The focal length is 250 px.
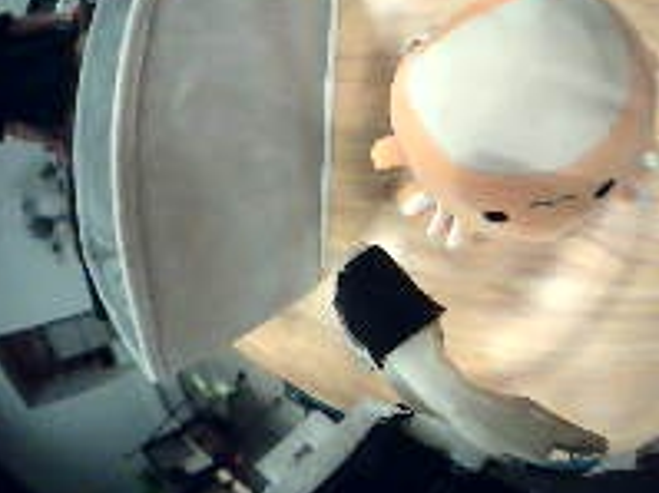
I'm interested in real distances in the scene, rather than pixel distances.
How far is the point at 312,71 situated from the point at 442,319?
0.216 m

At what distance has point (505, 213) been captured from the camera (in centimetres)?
8.4

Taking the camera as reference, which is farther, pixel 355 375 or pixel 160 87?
pixel 355 375

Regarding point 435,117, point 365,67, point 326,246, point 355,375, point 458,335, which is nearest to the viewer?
point 435,117

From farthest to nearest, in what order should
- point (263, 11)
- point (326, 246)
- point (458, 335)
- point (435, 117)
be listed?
point (326, 246), point (458, 335), point (263, 11), point (435, 117)

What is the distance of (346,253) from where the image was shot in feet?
0.718

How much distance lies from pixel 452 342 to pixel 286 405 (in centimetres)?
202.3

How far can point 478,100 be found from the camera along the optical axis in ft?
0.203

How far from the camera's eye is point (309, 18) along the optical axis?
13.3 centimetres

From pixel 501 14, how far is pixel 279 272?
0.606 ft

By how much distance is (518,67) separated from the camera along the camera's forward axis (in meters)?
0.050

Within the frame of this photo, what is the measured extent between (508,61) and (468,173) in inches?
1.58

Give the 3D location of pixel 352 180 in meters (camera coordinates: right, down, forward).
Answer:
(0.018, -0.052, 0.195)

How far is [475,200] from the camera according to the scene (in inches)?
3.30

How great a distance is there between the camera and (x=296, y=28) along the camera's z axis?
126 millimetres

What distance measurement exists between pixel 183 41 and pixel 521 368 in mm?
300

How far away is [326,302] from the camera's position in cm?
24.6

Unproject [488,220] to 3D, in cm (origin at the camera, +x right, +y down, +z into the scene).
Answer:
(6.4, -0.8, 9.1)

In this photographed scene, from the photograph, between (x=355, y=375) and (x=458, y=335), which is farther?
(x=355, y=375)

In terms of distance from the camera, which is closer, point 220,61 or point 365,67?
point 220,61

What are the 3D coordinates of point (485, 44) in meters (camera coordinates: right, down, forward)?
(0.049, -0.060, 0.052)

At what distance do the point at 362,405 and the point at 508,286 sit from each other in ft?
0.642

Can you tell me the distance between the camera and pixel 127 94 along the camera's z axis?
0.219ft
